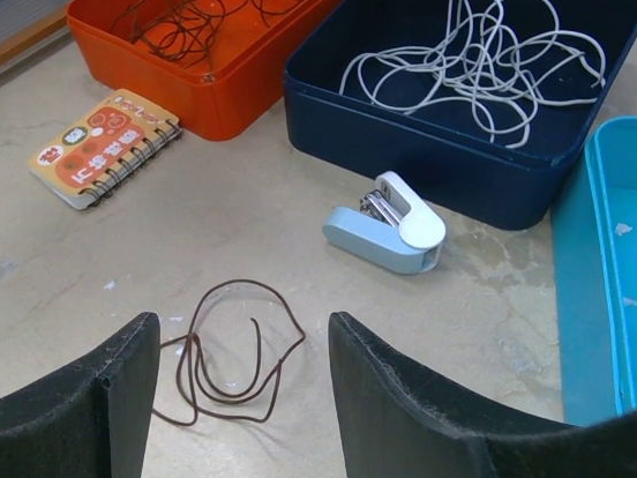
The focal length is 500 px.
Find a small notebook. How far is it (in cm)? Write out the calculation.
Location: (90, 158)
Opposite edges: (53, 190), (157, 106)
Apparent size = sqrt((157 - 53)**2 + (190 - 106)**2) = 134 px
True size ~ 10.6 cm
Distance from the camera = focal length * true size / apparent size = 500 * 10.6 / 134 = 39.6 cm
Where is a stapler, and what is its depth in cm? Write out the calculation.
Location: (392, 233)
Opposite edges: (364, 258), (422, 200)
Apparent size = sqrt((422 - 364)**2 + (258 - 200)**2) = 82 px
True size ~ 4.7 cm
Distance from the camera = focal length * true size / apparent size = 500 * 4.7 / 82 = 28.7 cm
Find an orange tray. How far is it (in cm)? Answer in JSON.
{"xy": [219, 94], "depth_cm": 35.1}
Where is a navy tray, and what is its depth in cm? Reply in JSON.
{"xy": [495, 181], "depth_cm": 28.2}
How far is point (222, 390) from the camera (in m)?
0.28
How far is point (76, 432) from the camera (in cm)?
7.7
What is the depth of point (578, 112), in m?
0.34
